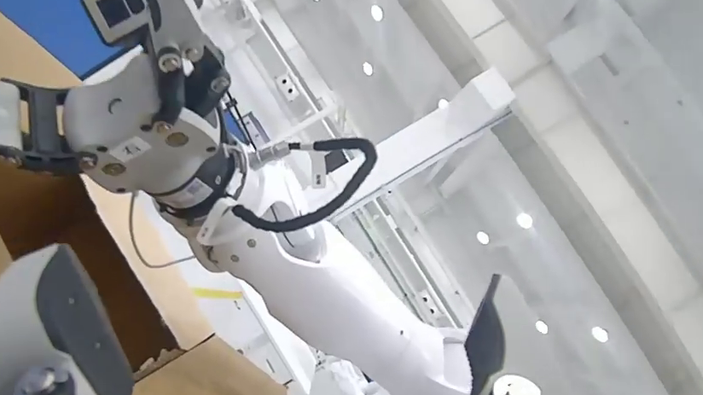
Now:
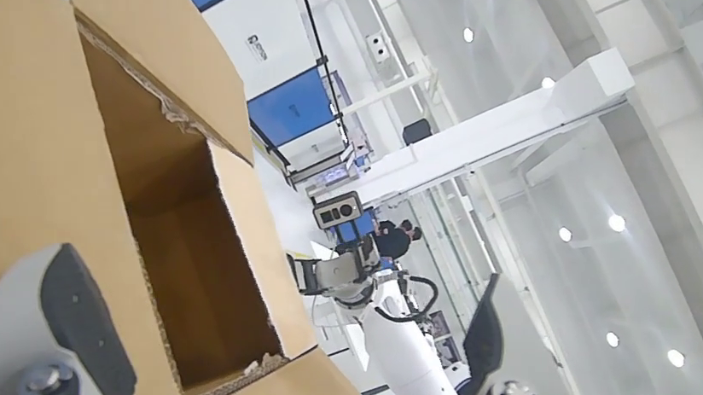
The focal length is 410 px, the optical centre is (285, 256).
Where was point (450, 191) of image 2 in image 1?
[374, 212]
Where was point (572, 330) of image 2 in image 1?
hidden
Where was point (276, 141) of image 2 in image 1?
hidden
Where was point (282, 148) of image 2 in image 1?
hidden
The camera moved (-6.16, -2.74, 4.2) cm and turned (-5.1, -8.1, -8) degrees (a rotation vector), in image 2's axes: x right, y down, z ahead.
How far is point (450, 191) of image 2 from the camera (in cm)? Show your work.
Same point in image 1: (374, 212)
Lens distortion: small
With the camera's turn undone = (374, 212) rotated by (5.1, 8.1, 8) degrees = (447, 190)
Shift in x = 447 - 450 = -3 px, too small to triangulate
Depth by eye ≈ 698.8 cm
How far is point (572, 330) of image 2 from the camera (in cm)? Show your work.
Same point in image 1: hidden, so can't triangulate
Depth by eye ≈ 613.6 cm
